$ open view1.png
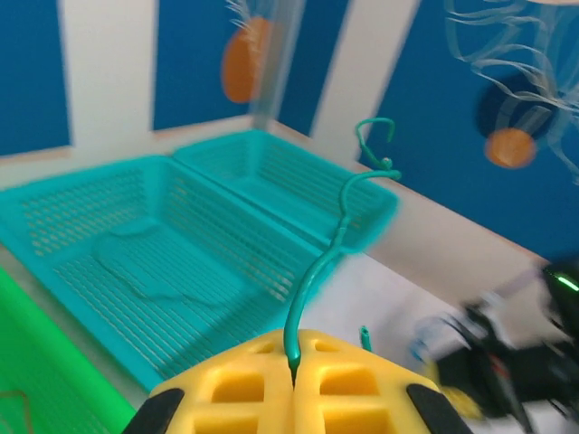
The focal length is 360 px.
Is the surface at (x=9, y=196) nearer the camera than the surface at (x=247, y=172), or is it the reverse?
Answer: surface at (x=9, y=196)
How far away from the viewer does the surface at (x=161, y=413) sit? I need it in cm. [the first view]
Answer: 5.7
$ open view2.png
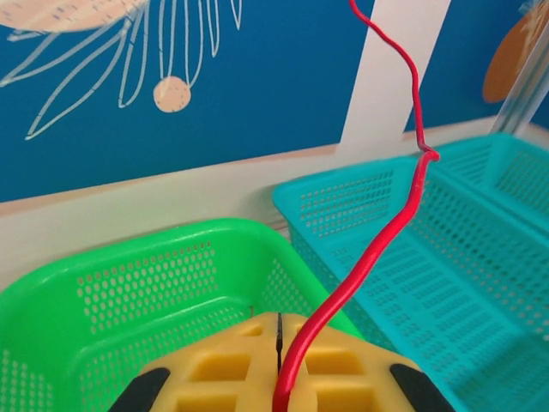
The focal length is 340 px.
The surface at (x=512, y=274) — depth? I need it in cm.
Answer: 40.5
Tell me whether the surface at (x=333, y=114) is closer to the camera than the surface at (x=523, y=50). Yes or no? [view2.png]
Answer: yes
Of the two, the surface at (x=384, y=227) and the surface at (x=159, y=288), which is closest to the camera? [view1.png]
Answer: surface at (x=159, y=288)
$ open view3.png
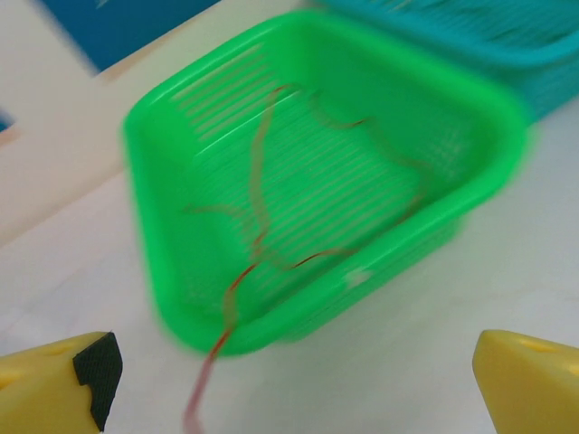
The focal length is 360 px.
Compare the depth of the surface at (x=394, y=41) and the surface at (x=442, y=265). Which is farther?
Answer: surface at (x=394, y=41)
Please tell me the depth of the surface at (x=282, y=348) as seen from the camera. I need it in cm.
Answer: 28.1
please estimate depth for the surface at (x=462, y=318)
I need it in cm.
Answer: 24.7
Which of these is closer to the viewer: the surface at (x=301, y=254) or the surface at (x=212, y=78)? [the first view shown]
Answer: surface at (x=301, y=254)
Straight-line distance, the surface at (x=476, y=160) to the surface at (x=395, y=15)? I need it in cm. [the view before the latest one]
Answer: 33.9
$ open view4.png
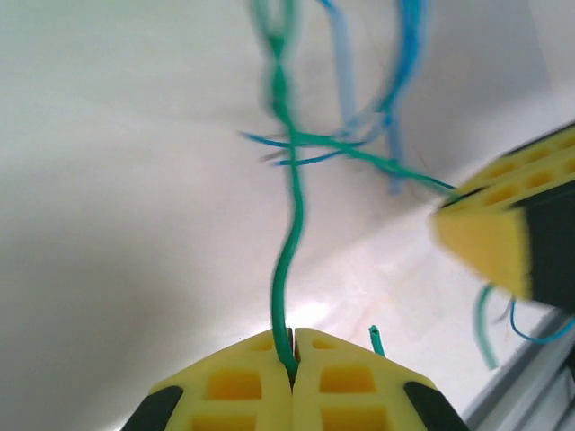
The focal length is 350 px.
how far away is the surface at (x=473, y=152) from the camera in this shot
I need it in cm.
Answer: 22.0
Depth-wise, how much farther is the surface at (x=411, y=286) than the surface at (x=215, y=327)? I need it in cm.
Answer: 5.3
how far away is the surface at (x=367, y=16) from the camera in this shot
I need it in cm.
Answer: 18.2
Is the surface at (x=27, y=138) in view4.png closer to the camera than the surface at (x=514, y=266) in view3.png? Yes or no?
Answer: yes
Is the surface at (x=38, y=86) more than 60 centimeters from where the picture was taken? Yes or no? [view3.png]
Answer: no
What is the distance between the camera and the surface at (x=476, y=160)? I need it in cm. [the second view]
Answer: 60.3
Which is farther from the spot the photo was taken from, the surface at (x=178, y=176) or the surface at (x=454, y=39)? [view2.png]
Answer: surface at (x=454, y=39)
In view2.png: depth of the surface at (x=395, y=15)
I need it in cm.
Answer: 39.0
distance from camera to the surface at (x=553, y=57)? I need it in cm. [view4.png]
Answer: 28.8
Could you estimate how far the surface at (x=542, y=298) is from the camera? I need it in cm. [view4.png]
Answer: 11.2
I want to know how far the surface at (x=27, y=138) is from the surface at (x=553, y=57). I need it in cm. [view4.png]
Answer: 36.6
